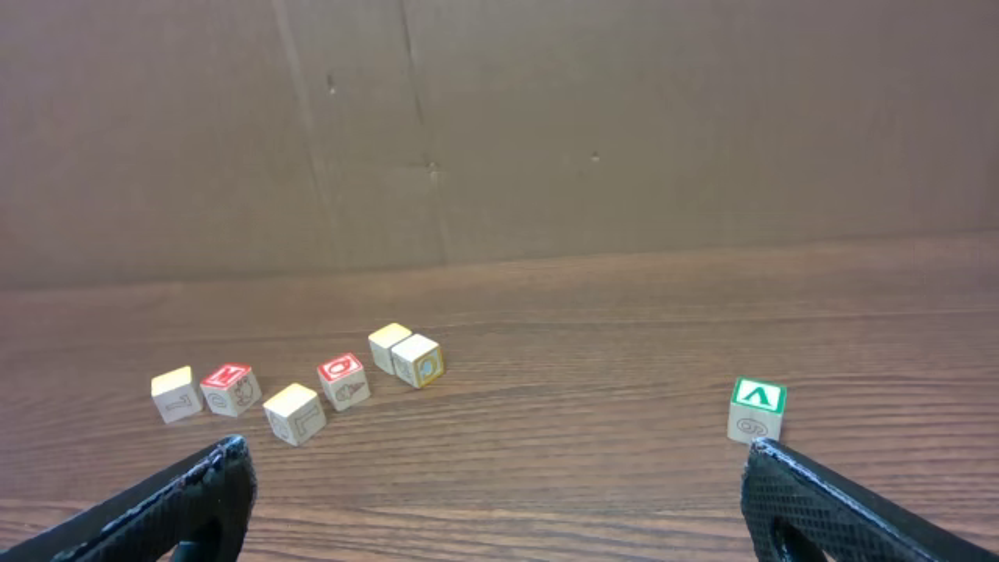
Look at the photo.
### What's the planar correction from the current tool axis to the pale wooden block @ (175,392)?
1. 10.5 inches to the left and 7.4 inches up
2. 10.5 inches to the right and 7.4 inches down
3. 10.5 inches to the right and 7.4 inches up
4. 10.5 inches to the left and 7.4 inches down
4

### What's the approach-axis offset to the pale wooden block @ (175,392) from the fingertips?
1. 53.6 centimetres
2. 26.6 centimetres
2

